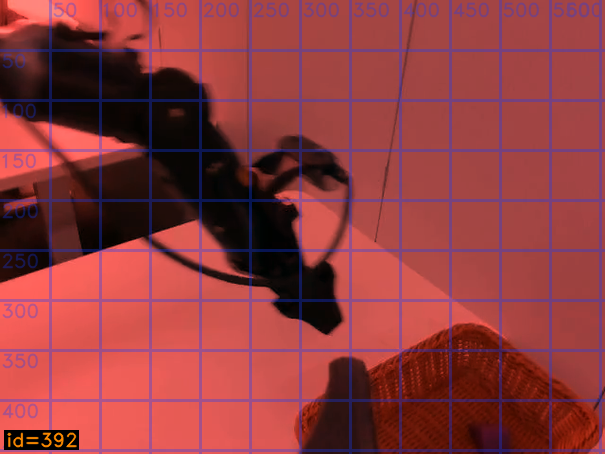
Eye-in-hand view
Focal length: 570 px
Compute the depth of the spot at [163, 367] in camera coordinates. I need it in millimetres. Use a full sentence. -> From the viewpoint of this photo, the spot at [163, 367] is 723 millimeters away.
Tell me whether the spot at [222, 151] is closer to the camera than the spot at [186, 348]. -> yes
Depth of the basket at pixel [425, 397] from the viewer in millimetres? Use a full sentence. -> From the viewpoint of this photo, the basket at pixel [425, 397] is 712 millimeters away.
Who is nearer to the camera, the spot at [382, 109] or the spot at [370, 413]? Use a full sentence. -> Between the spot at [382, 109] and the spot at [370, 413], the lens is nearest to the spot at [370, 413].
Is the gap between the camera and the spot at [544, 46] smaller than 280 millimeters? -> no
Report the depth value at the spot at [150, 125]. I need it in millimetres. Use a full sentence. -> The estimated depth of the spot at [150, 125] from the camera is 387 millimeters.
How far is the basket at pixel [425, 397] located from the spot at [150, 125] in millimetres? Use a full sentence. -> Measured in 3D, the distance from the basket at pixel [425, 397] to the spot at [150, 125] is 493 millimeters.
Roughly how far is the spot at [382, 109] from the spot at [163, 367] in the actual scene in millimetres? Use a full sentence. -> The spot at [382, 109] and the spot at [163, 367] are 508 millimeters apart.
